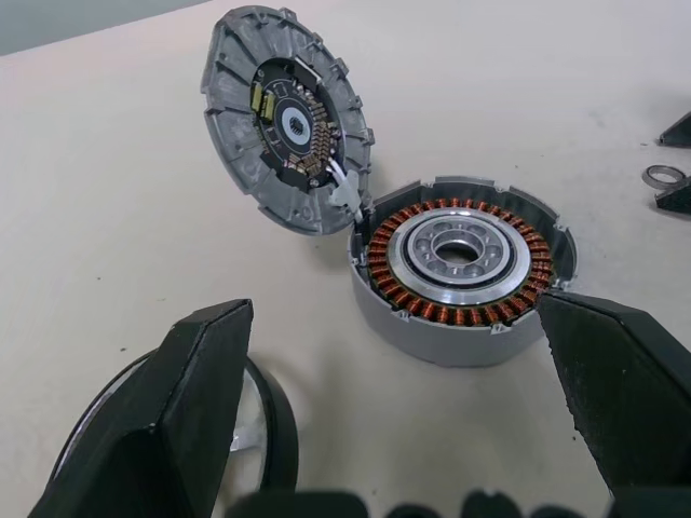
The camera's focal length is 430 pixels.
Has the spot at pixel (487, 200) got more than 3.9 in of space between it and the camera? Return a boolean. true
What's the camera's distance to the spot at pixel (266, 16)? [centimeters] 15.6 cm
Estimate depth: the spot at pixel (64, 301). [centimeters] 19.8 cm
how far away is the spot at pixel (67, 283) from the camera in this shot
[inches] 8.1 in
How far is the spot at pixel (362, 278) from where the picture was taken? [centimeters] 17.7 cm
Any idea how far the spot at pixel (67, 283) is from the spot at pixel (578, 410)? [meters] 0.219 m
